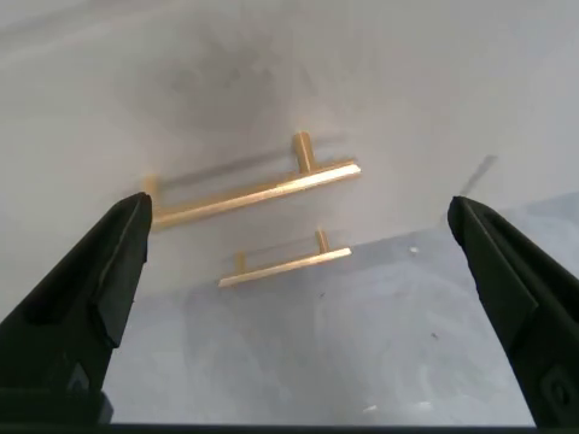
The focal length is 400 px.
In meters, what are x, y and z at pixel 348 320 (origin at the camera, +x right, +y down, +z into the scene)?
(0.096, 0.170, 0.655)

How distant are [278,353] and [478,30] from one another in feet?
1.852

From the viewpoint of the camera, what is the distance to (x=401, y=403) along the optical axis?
0.621 metres

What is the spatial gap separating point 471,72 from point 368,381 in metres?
0.524

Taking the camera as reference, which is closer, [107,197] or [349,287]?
[107,197]

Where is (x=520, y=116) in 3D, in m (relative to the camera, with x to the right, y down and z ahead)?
(0.178, -0.078, 0.310)

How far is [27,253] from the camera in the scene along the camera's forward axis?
1.012ft

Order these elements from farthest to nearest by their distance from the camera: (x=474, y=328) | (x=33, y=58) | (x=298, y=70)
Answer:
(x=474, y=328) > (x=298, y=70) > (x=33, y=58)

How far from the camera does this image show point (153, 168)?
9.57 inches

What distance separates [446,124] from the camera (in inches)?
11.40

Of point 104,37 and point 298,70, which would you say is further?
point 298,70

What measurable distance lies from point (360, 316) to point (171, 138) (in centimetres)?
51.5

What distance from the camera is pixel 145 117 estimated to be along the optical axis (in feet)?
0.650

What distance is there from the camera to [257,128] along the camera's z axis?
23.4 centimetres

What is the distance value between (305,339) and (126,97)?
550mm

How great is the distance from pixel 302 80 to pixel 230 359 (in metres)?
0.562

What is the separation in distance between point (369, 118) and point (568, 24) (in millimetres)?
120

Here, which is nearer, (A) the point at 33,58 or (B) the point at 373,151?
(A) the point at 33,58

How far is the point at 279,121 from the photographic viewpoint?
0.234 meters

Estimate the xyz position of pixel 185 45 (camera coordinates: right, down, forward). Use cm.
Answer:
(-4.4, -7.2, 16.4)

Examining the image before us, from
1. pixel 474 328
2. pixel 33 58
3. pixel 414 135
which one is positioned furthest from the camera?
pixel 474 328

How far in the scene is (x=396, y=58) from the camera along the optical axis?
0.694 ft

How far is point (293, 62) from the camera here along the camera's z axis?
0.192 m
